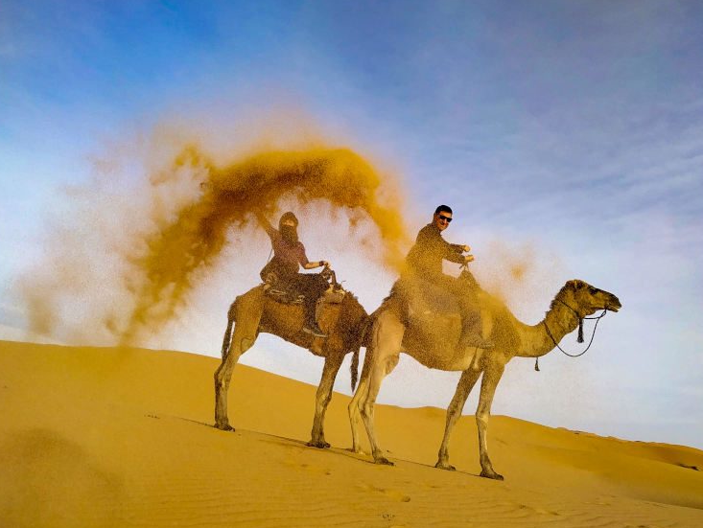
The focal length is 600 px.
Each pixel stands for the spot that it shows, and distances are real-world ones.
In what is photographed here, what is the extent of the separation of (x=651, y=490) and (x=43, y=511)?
24865 millimetres

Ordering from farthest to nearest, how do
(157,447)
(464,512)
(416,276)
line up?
(416,276)
(157,447)
(464,512)

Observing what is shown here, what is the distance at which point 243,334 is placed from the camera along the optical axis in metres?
11.7

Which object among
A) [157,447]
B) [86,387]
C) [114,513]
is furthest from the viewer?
[86,387]

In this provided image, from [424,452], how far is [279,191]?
18439mm

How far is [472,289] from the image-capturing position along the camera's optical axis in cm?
1105

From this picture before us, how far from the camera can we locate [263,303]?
11796 mm

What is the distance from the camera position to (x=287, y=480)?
25.5 ft

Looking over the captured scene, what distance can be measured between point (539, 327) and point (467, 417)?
35.9 m

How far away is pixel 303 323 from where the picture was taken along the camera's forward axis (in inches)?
458

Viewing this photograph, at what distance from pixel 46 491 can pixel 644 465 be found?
29.5 meters

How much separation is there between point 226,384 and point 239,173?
4.14 meters

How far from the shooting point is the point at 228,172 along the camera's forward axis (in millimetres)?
11903

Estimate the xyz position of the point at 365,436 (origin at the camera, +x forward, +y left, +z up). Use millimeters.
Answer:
(25136, -600, -7188)

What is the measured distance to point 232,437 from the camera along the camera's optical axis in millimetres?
10599

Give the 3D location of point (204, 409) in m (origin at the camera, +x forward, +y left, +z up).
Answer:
(25.32, 6.16, -6.12)

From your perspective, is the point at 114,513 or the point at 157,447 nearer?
the point at 114,513

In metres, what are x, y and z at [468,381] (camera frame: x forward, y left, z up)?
(11.94, -2.31, -2.33)

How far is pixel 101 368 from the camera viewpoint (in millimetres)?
29951

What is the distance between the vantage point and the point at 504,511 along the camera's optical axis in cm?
772

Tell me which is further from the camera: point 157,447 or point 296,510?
point 157,447

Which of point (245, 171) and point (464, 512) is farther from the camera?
point (245, 171)

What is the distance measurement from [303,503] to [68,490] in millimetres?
2582
